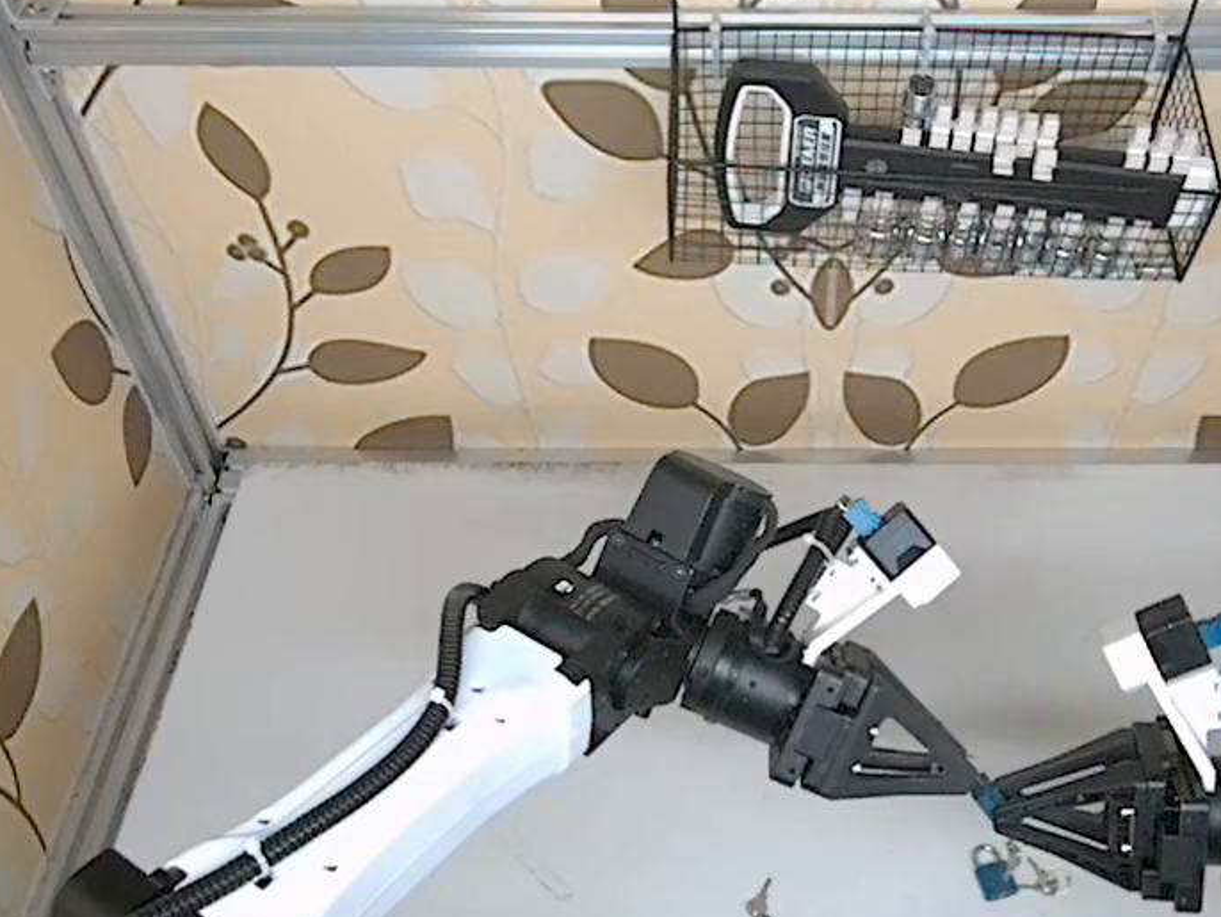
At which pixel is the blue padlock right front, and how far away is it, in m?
(992, 880), 0.953 m
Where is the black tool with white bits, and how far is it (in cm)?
(792, 159), 86.3 cm
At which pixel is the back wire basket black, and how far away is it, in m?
(1104, 52), 0.925 m
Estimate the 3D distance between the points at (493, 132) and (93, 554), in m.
0.473
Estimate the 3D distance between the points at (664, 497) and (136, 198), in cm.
68.0
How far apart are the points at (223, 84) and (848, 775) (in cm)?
72.7
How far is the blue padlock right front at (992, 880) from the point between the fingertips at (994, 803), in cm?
27.3
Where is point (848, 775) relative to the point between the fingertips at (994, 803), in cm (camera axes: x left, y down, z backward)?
8.1, -2.1, 4.1
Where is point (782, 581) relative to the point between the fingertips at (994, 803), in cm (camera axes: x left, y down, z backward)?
11.5, -11.9, 5.0
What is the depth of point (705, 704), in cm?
66.4
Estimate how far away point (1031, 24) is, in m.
0.924
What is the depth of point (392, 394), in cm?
120.7
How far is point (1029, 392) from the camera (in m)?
1.218
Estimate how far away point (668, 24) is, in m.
0.911
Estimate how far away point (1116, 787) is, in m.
0.657
